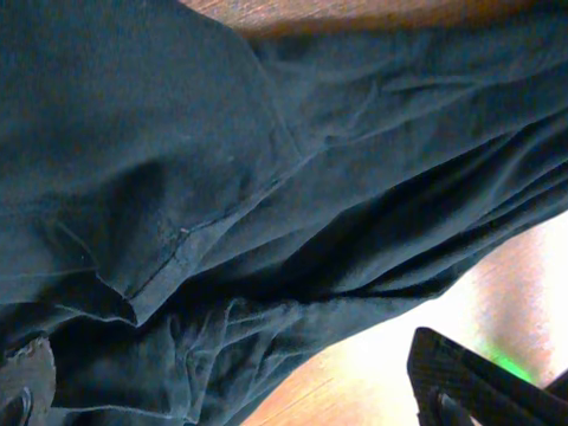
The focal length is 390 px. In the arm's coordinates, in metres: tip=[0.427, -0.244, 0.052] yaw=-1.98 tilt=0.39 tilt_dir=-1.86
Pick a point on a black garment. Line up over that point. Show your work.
Black garment: at (176, 194)
Going straight down, the gripper lands at: (186, 267)
Offset right in the picture ~ 0.001 m
Offset up in the picture ~ 0.022 m
Picture right, in the arm's axes = (cos(yaw), sin(yaw)) = (cos(-1.98), sin(-1.98)) = (-0.398, -0.917)
Picture up, in the arm's axes = (-sin(yaw), cos(yaw)) = (0.917, -0.398)
Move = offset right * picture right + offset up * picture up = 0.001 * (-0.398, -0.917) + 0.022 * (0.917, -0.398) = (0.020, -0.010) m
New position = tip + move = (0.427, -0.244) + (0.020, -0.010) = (0.447, -0.254) m
Distance to move = sqrt(0.020**2 + (-0.010)**2) = 0.022 m
Lined up before the move (within 0.02 m)? 0.022 >= 0.02, so no
